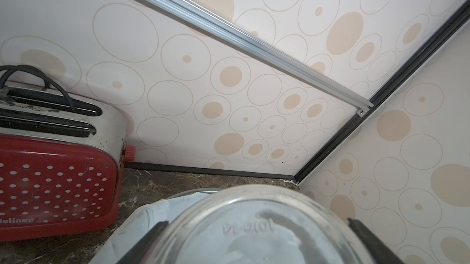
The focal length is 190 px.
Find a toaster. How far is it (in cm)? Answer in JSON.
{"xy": [54, 153], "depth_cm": 28.7}
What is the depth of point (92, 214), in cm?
36.9
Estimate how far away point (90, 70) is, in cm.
38.6
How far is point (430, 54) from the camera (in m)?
0.625
